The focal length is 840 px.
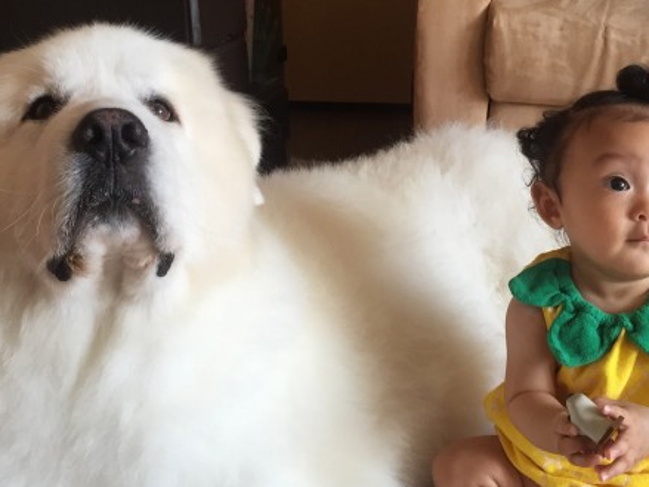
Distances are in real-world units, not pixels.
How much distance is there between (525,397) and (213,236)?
1.65 feet

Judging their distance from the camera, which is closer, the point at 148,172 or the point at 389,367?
the point at 148,172

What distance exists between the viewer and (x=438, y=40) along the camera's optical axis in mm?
2774

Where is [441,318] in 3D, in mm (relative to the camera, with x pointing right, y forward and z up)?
(210, 1514, -135)

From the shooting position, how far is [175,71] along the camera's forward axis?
1.19 meters

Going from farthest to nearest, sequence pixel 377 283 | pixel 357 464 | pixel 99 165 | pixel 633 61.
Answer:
pixel 633 61, pixel 377 283, pixel 357 464, pixel 99 165

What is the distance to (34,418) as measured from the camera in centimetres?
108

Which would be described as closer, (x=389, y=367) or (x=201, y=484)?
(x=201, y=484)

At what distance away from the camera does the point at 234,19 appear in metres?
2.91

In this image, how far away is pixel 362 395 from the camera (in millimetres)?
1310

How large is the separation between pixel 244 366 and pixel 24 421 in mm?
284

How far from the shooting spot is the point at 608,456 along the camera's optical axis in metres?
1.01

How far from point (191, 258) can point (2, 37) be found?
6.77ft

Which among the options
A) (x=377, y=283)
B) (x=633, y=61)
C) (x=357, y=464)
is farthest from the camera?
(x=633, y=61)

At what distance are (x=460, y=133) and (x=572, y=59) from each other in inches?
36.2

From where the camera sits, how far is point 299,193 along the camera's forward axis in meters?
1.63

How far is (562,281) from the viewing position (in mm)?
1256

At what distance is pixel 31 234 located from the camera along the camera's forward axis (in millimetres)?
1029

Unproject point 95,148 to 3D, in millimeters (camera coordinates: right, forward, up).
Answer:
(-275, 1009, 114)

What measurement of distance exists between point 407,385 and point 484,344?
0.73 feet

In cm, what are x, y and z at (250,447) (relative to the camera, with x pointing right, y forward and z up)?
(-10, 111, -27)

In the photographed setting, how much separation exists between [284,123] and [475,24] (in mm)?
1269

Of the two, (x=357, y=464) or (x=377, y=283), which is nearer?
(x=357, y=464)
